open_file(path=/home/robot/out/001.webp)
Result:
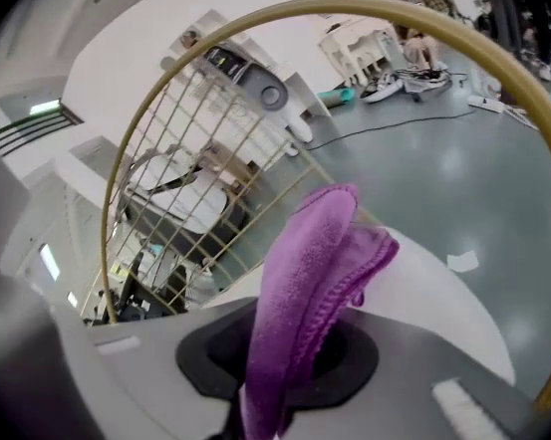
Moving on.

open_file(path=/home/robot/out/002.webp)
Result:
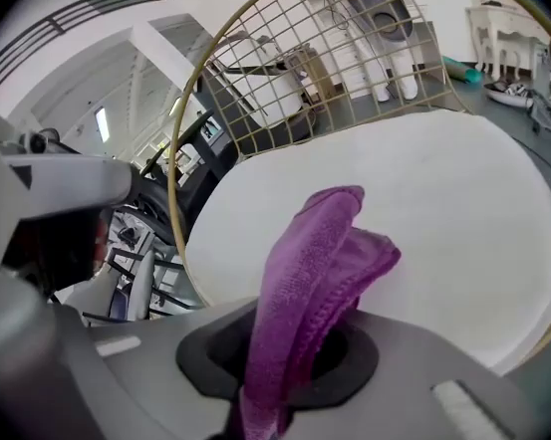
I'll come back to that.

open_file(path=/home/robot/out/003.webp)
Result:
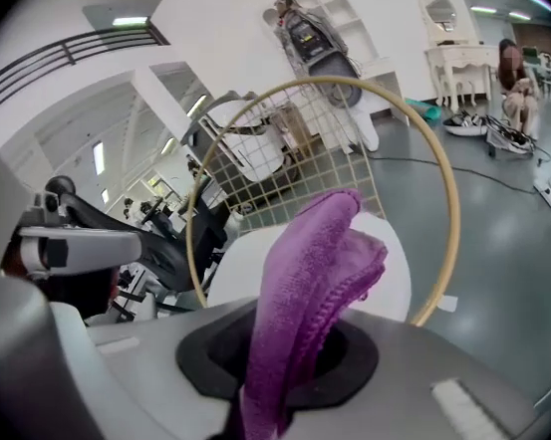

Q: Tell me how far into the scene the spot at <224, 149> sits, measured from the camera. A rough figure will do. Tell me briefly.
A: 4 ft, roughly.
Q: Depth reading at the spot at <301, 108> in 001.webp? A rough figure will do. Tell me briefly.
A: Looks like 6 ft.
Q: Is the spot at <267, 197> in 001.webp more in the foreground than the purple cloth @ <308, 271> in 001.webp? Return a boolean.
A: False
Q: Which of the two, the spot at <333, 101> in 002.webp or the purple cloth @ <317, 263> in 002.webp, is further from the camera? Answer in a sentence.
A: The spot at <333, 101> in 002.webp is deeper.
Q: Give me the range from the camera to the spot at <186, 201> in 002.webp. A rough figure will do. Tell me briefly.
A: About 2 ft from the camera.
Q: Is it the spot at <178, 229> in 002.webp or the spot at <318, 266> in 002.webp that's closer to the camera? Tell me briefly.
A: Closer: the spot at <318, 266> in 002.webp
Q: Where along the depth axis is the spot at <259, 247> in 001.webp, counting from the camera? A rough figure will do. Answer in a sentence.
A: That's 3 ft.
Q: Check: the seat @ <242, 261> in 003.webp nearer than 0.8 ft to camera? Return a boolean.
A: False
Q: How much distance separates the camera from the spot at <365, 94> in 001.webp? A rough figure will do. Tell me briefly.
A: Close to 3 ft.
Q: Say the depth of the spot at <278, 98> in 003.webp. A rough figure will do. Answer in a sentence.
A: The depth is 6 ft.
